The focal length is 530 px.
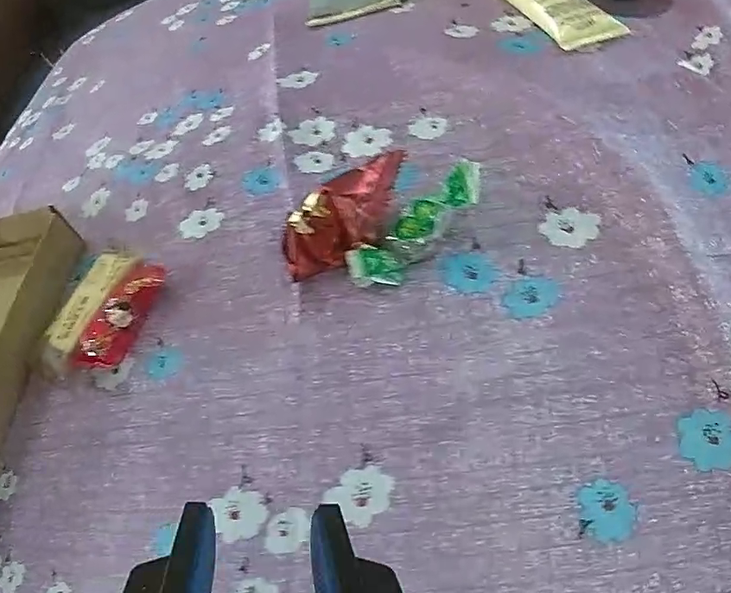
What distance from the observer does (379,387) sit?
0.202 meters

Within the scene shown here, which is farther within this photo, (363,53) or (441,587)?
(363,53)

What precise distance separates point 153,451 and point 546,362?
0.554 ft

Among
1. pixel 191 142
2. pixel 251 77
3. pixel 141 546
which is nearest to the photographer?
pixel 141 546

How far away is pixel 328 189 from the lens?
8.58 inches

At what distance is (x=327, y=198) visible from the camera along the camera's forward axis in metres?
0.222

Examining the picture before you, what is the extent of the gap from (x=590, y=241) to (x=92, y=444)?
24.6cm

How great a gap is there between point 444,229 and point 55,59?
1.593 meters

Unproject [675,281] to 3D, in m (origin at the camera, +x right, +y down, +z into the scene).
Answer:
(0.124, -0.011, 0.187)

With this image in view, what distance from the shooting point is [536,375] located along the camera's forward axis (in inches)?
7.37

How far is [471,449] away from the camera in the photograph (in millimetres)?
179

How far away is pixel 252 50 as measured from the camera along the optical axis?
38.9cm

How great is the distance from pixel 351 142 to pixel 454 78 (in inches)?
2.92

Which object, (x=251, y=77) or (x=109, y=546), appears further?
(x=251, y=77)

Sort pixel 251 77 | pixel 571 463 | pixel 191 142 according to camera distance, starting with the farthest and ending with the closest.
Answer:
pixel 251 77
pixel 191 142
pixel 571 463

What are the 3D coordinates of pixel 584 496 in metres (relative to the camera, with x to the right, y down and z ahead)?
(0.076, 0.062, 0.159)

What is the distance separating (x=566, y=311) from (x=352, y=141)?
0.148 metres

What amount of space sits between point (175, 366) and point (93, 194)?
7.25 inches

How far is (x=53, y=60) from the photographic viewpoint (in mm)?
1304

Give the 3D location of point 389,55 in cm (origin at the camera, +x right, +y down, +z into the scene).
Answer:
(2.1, -15.8, 32.4)

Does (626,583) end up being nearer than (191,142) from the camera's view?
Yes

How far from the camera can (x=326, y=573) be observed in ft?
0.282

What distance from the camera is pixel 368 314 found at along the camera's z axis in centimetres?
22.2
